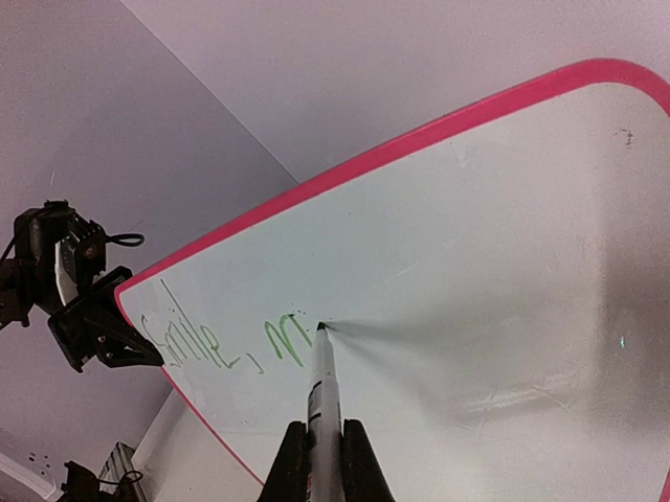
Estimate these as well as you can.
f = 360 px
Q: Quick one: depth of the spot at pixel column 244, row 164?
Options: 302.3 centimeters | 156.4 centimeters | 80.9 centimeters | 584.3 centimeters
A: 80.9 centimeters
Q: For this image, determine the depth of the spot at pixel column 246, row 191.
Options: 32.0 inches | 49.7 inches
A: 32.0 inches
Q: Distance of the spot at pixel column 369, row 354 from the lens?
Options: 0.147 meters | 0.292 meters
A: 0.147 meters
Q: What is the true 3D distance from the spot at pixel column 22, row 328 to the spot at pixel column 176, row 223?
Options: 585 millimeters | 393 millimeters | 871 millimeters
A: 393 millimeters
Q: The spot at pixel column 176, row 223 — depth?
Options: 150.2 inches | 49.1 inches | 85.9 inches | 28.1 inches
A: 28.1 inches
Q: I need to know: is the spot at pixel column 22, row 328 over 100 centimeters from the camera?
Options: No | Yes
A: No
